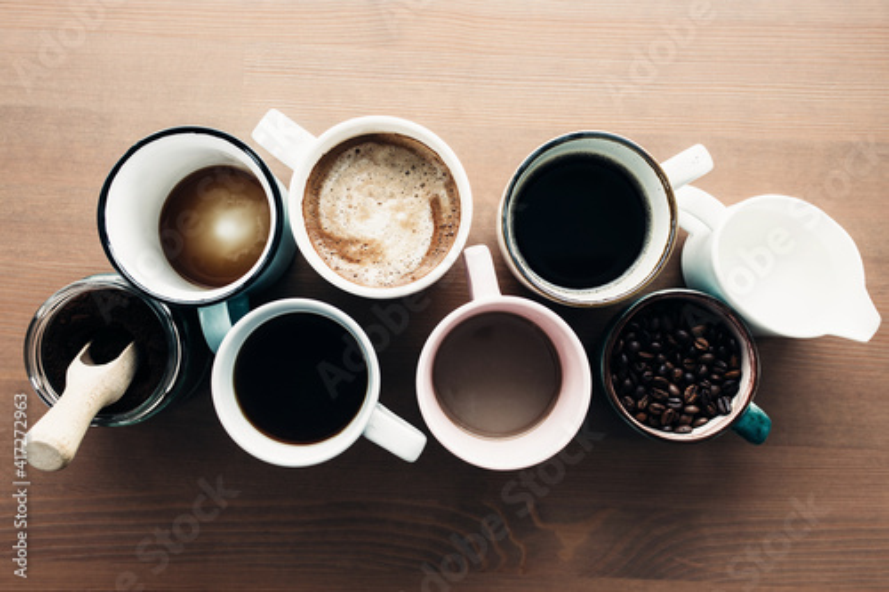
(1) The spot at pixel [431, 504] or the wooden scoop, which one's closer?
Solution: the wooden scoop
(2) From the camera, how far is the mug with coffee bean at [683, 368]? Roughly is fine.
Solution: 393 mm
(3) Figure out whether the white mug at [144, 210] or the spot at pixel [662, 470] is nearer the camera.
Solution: the white mug at [144, 210]
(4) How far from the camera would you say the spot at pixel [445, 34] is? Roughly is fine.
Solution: 419 mm
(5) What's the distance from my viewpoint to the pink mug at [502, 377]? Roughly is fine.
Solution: 395 mm
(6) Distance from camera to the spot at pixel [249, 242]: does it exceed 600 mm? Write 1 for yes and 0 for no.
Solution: 0
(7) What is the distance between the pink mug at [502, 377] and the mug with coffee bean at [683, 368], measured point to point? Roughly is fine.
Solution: 96 mm
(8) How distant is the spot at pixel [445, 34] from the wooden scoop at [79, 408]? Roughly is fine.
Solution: 272 mm
